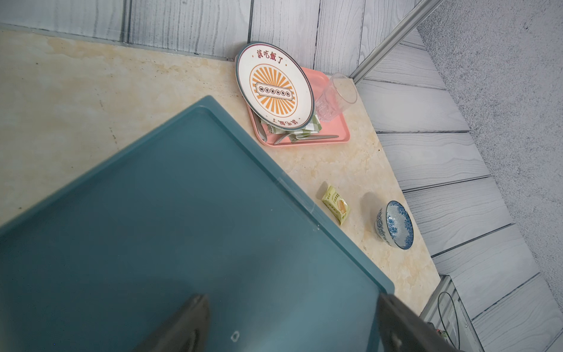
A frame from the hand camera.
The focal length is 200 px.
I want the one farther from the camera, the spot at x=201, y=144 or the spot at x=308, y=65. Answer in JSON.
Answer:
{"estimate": "spot at x=308, y=65"}
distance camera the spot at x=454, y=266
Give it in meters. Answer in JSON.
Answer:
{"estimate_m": 0.618}
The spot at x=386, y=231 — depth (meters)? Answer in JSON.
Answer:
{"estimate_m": 0.472}
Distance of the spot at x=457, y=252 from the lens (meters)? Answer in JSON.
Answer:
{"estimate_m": 0.606}
